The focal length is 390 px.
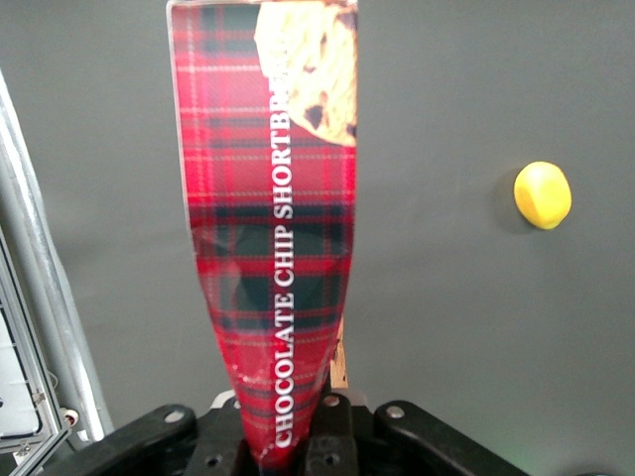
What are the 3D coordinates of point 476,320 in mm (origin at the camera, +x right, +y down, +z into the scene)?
(218, 108, 535)

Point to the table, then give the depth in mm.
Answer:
(456, 327), 537 mm

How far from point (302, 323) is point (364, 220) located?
427mm

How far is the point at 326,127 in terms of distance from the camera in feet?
0.233

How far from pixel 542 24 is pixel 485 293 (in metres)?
0.337

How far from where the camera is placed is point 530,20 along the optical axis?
44.9 cm

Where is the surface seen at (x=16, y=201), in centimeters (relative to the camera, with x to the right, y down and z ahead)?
(-40.0, -5.5, 50.4)

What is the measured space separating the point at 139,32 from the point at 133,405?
51.3 cm

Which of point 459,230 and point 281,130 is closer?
point 281,130

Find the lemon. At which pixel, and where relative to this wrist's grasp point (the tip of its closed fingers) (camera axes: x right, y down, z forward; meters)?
(541,193), offset (0.279, -0.112, 0.299)

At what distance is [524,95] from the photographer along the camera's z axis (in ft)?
1.535

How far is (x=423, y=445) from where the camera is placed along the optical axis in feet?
0.308

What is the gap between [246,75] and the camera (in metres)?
0.069

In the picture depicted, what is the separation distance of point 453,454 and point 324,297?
51 millimetres

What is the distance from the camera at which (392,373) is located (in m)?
0.551

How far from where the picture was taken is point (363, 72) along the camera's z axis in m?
0.457

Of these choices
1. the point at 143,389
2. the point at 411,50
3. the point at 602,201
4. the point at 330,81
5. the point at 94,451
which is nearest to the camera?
the point at 330,81

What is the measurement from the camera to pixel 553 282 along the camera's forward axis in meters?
0.526

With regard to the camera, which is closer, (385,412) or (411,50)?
(385,412)
